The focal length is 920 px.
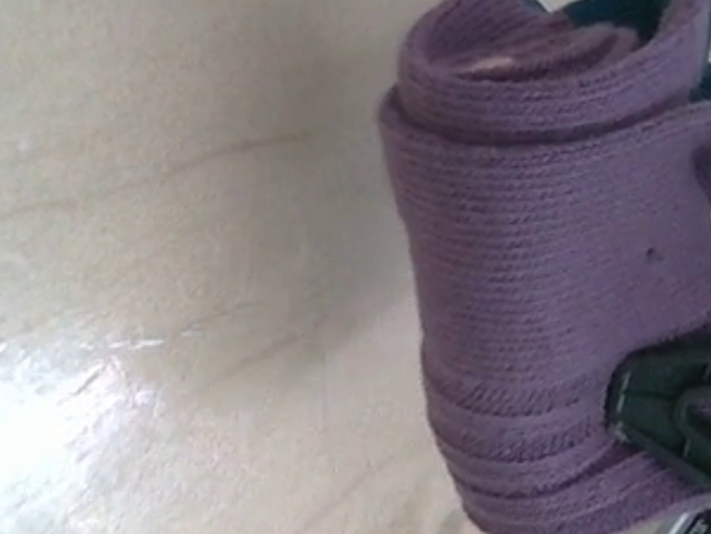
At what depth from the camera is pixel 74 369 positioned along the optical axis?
17.0 cm

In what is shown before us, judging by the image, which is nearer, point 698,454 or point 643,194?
point 643,194

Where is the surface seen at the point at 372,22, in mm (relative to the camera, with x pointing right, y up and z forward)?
(4, 54, 211)

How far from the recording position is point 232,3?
184 mm

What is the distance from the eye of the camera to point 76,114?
0.164 meters

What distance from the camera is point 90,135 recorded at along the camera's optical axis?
0.545 ft

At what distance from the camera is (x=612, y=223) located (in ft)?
0.457

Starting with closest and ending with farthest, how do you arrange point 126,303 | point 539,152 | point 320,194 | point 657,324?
point 539,152 < point 657,324 < point 126,303 < point 320,194

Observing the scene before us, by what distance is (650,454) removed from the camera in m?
0.164

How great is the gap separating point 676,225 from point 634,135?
0.021m

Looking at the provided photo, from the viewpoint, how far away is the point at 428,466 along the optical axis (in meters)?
0.251

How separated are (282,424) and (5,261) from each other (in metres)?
0.074

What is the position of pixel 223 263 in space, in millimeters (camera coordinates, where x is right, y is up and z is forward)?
(-26, 0, 191)

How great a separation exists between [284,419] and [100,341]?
52 mm

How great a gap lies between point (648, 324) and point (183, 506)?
102 millimetres

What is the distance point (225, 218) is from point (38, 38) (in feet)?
0.160

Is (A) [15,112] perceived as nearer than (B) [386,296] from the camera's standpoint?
Yes

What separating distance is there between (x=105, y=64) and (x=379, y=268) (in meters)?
0.083

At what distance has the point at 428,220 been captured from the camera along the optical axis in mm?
144

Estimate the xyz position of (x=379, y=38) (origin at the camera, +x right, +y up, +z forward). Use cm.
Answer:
(0.6, 5.1, 21.3)

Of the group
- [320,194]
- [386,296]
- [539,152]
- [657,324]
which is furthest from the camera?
[386,296]

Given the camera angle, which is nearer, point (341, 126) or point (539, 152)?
point (539, 152)

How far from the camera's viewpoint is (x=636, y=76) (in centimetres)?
13.1
